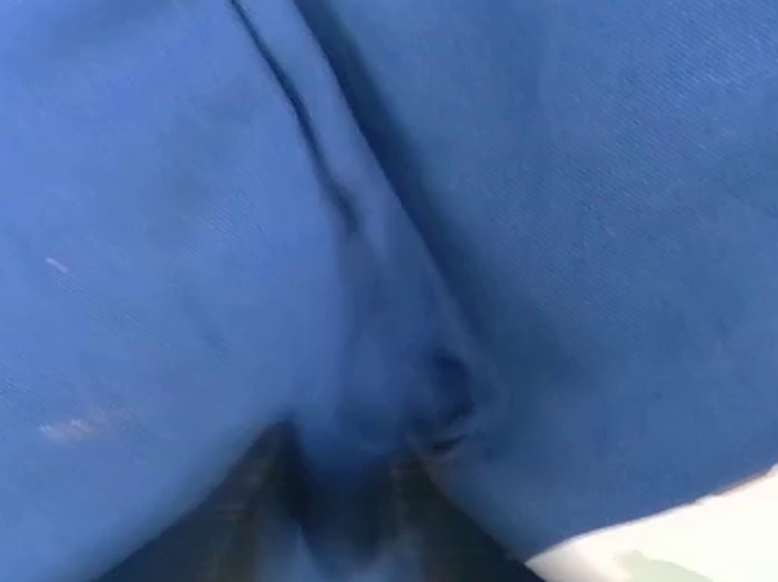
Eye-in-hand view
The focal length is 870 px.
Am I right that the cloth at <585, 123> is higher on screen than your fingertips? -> Yes.
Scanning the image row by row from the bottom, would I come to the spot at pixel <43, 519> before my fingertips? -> Yes.
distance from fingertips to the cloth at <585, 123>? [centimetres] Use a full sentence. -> The Euclidean distance from the gripper fingertips to the cloth at <585, 123> is 6.5 centimetres.
